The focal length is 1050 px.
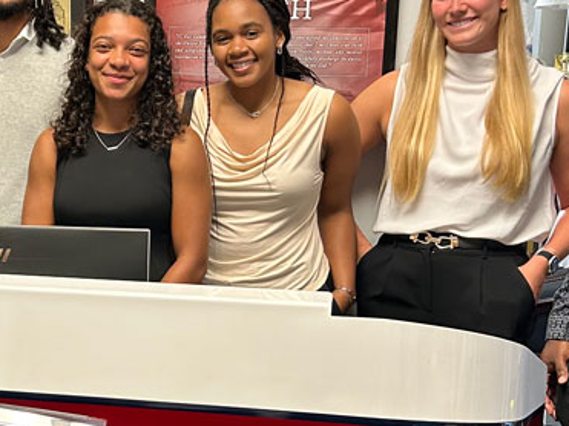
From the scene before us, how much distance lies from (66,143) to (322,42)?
4.44 ft

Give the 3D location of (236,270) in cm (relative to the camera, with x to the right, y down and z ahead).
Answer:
(-12, 14, 258)

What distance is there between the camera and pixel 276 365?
110cm

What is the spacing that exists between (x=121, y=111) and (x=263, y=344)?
1.45 meters

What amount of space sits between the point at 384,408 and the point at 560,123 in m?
1.81

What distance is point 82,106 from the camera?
246cm

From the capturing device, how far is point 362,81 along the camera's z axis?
3.56 m

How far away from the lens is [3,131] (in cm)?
269

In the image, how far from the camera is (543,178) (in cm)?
277

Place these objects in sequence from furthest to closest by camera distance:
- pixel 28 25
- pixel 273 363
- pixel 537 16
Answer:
pixel 537 16
pixel 28 25
pixel 273 363

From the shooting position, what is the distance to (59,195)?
2.35m

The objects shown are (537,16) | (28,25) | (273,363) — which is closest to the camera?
(273,363)

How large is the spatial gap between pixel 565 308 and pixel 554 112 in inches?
19.5

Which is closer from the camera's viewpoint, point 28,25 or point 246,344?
point 246,344

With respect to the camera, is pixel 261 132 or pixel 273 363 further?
pixel 261 132

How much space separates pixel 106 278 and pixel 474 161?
1.52 metres

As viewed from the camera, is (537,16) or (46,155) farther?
(537,16)

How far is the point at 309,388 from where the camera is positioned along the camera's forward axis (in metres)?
1.10

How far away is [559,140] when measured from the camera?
277cm

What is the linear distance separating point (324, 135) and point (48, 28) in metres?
0.81

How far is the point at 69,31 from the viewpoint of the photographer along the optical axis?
358cm

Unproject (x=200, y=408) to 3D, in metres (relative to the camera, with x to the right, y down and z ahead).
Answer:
(-0.09, 0.21, 1.10)

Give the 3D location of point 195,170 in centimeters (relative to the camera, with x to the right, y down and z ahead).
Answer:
(-21, -10, 242)
